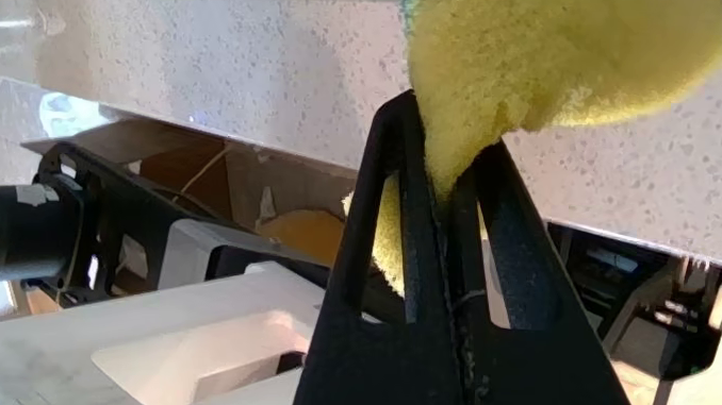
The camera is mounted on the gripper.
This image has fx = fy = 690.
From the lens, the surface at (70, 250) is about 0.637 m away.
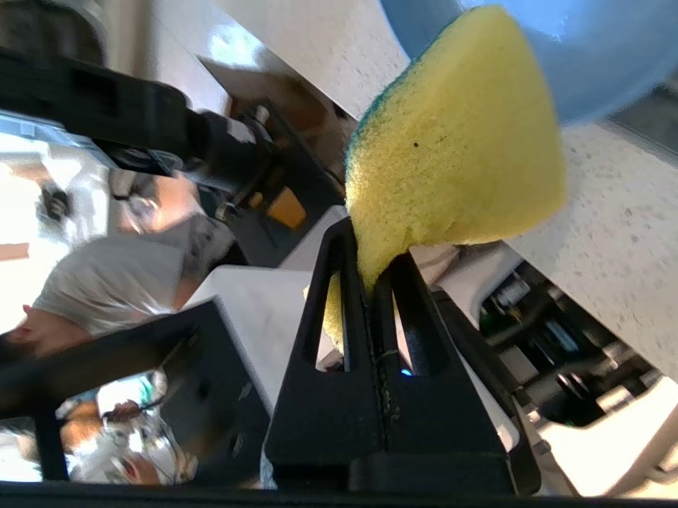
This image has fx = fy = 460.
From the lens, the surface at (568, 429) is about 0.984 m away.
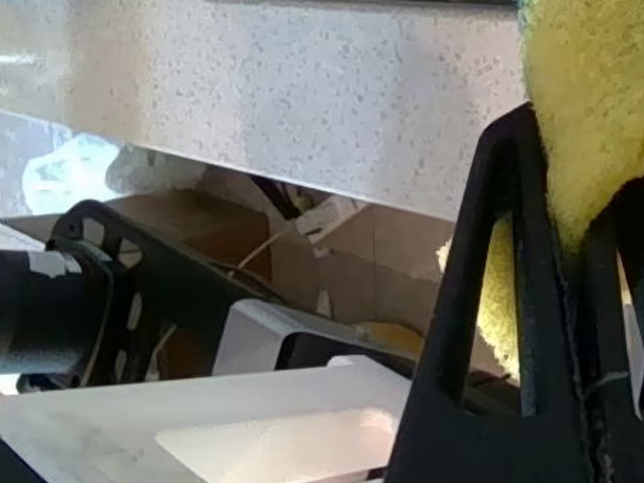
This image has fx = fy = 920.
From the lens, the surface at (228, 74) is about 0.545 m away.
